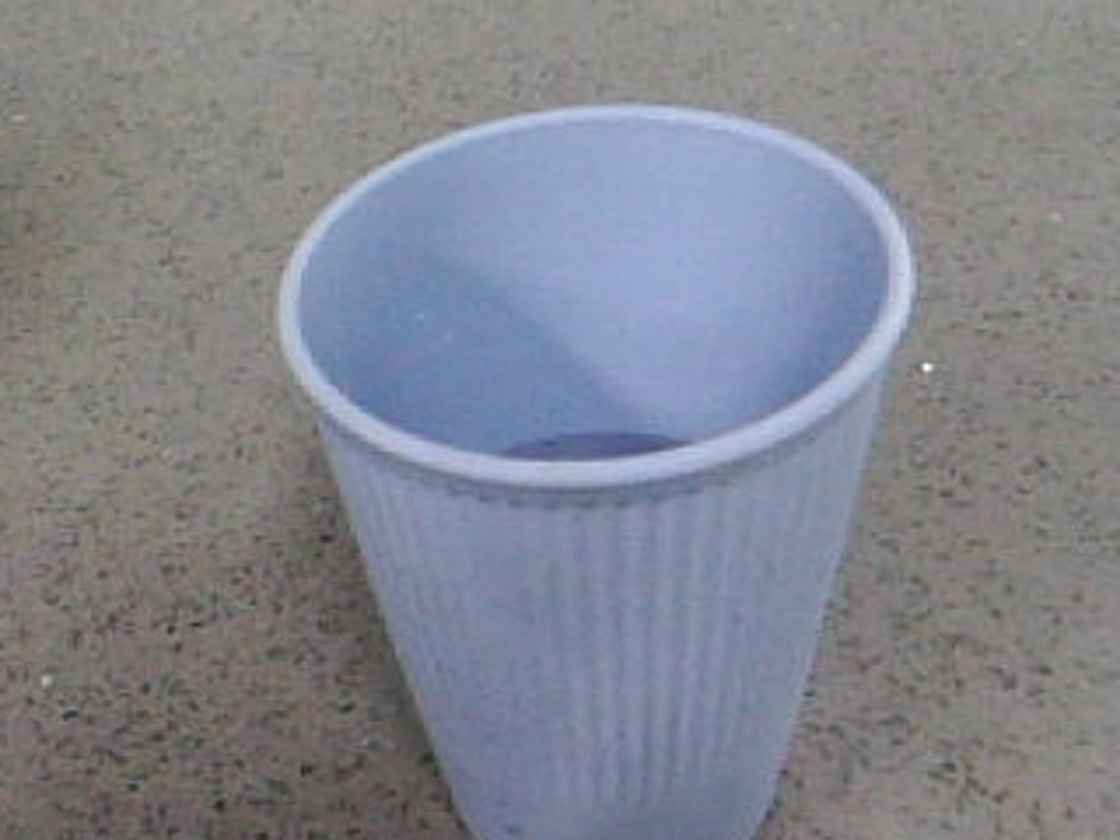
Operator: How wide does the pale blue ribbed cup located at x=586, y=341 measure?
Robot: Maybe 73 mm.
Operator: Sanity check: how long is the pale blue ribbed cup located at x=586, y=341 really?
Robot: I'd guess 115 mm.
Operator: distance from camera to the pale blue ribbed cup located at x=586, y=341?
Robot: About 274 mm from the camera.
